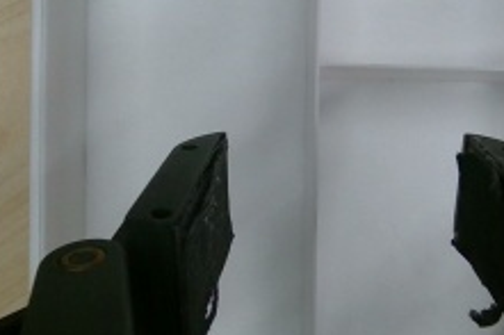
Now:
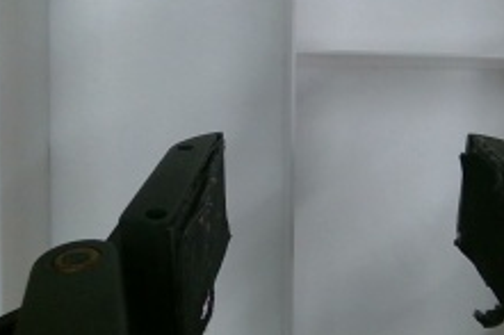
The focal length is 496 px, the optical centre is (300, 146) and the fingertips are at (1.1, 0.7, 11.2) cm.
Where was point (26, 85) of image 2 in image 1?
[67, 93]
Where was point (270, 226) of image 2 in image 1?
[293, 227]
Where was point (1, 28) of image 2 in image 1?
[49, 40]
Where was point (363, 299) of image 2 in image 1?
[380, 299]
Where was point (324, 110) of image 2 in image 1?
[346, 119]
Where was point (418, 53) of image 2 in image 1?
[432, 66]
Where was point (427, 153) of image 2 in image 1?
[440, 161]
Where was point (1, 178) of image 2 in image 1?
[45, 179]
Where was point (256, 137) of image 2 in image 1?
[279, 142]
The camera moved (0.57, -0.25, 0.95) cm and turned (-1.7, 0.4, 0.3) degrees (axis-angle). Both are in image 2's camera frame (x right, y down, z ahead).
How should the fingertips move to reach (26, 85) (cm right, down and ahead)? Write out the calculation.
In image 1: (67, 93)
Lens distortion: small
With the camera's turn undone = (67, 93) rotated by (1.7, -0.4, -0.3) degrees = (62, 79)
Disparity in x = 62 - 26 = 36 px
Pixels from centre = 62 - 300 = -238 px
Depth = (focal length * move right - pixels from centre * move ahead) / disparity = (496 * 0.57 - (-238) * 0.95) / 36 = (282.72 - (-226.1)) / 36 = 508.82 / 36 = 14.1 cm
Right of the camera = (x - centre x) * depth / focal length = (26 - 300) * 14.1 / 496 = -7.8 cm
Down from the camera = (y - centre y) * depth / focal length = (85 - 146) * 14.1 / 496 = -1.7 cm
Offset = (right, down, depth) - fingertips = (-7.8, -1.7, 14.1) - (1.1, 0.7, 11.2) = (-8.9, -2.4, 2.9) cm
If I closed now, would that point be between the fingertips? no
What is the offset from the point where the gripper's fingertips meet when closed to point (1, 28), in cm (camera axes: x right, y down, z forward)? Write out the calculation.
In image 1: (49, 40)
Lens distortion: small
With the camera's turn undone = (49, 40) rotated by (1.7, -0.4, -0.3) degrees = (42, 25)
Disparity in x = 42 - 1 = 41 px
Pixels from centre = 42 - 300 = -258 px
Depth = (focal length * move right - pixels from centre * move ahead) / disparity = (496 * 0.57 - (-258) * 0.95) / 41 = (282.72 - (-245.1)) / 41 = 527.82 / 41 = 12.9 cm
Right of the camera = (x - centre x) * depth / focal length = (1 - 300) * 12.9 / 496 = -7.8 cm
Down from the camera = (y - centre y) * depth / focal length = (28 - 146) * 12.9 / 496 = -3.1 cm
Offset = (right, down, depth) - fingertips = (-7.8, -3.1, 12.9) - (1.1, 0.7, 11.2) = (-8.9, -3.8, 1.7) cm
If I closed now, would that point be between the fingertips? no
